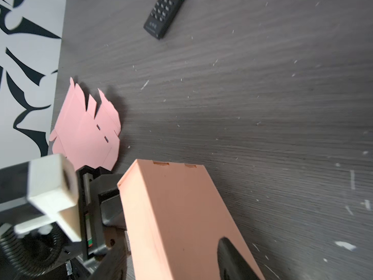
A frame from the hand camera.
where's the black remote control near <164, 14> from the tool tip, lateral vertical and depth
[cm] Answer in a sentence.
To land the fingertips on the black remote control near <164, 14>, translate the gripper 1.0 centimeters to the left, 14.4 centimeters up and 28.0 centimeters forward.
